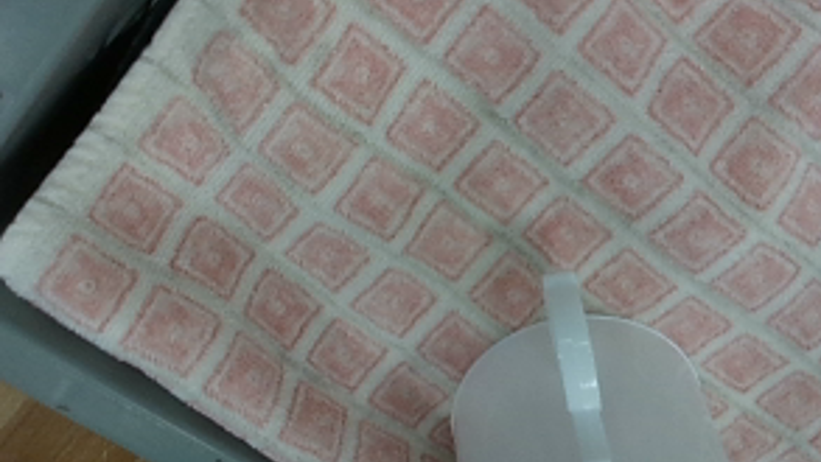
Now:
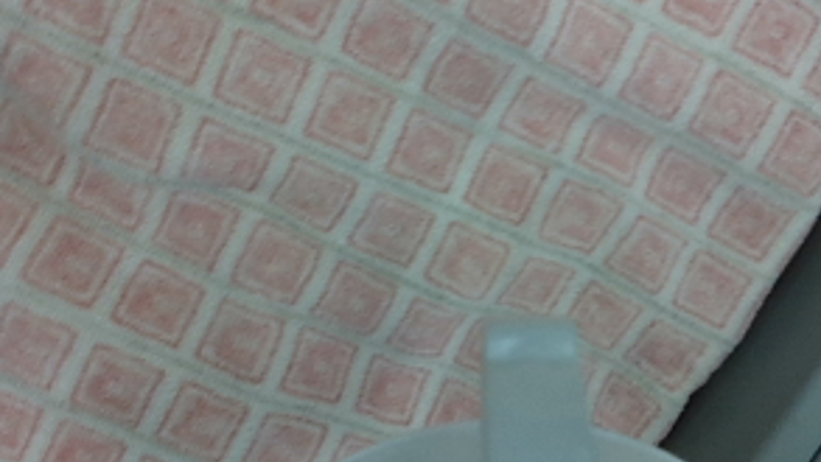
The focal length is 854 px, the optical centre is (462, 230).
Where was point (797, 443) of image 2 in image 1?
out of view
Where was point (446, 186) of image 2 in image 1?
out of view
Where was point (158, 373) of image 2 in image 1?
[668, 178]
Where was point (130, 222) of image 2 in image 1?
[688, 18]
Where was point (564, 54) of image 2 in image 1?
out of view
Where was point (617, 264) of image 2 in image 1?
out of view
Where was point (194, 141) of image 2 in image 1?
out of view
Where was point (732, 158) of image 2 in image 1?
out of view
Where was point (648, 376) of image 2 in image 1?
out of view
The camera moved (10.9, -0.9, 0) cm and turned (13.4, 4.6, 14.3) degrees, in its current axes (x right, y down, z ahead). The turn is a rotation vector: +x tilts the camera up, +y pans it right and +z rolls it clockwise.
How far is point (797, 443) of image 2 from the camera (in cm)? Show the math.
In image 1: out of view, so can't triangulate
Depth ≈ 23.1 cm
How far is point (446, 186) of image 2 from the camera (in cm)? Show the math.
In image 1: out of view, so can't triangulate
Depth ≈ 21.9 cm
